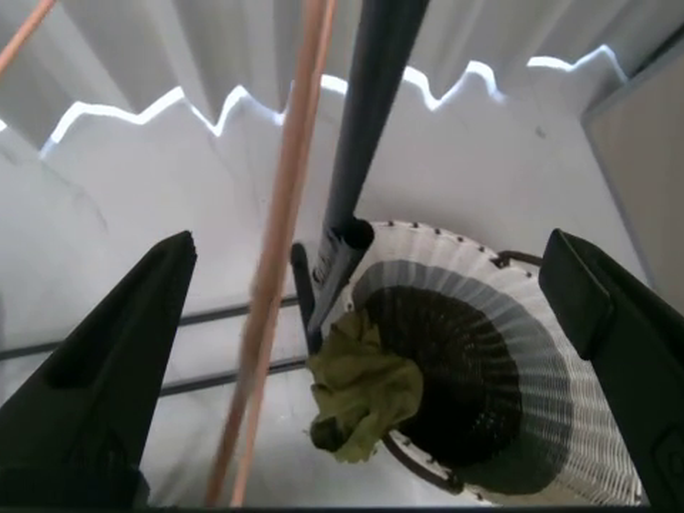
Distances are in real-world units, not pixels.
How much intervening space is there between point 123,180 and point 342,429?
832mm

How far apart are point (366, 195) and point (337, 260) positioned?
80.0cm

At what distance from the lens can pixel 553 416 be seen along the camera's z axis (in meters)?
0.814

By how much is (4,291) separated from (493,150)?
4.067 feet

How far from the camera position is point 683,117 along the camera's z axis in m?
1.030

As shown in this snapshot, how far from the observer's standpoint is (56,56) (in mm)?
928

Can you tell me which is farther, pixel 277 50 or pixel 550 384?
pixel 277 50

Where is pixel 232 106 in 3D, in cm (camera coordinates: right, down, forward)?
(-27.8, -38.4, 116.6)

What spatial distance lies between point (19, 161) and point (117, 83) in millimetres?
327

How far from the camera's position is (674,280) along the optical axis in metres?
1.128

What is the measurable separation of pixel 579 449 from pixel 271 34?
93.8 centimetres

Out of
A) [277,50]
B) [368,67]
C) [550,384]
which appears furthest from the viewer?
[277,50]

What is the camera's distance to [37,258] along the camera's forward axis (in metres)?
1.038

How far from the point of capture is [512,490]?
736 millimetres

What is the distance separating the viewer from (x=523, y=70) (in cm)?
128.4

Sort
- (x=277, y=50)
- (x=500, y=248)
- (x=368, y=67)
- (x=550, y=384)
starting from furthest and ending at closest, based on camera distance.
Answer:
1. (x=500, y=248)
2. (x=277, y=50)
3. (x=550, y=384)
4. (x=368, y=67)

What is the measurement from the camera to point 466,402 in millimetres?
1018

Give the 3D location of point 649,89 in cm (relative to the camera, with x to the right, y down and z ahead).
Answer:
(73.0, -39.9, 109.3)

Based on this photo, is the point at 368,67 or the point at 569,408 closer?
the point at 368,67

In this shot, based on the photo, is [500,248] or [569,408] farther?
[500,248]

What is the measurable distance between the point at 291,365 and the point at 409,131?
26.38 inches

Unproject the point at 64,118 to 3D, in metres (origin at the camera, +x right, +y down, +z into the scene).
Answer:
(-0.674, -0.335, 1.098)

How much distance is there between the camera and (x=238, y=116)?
1170 mm
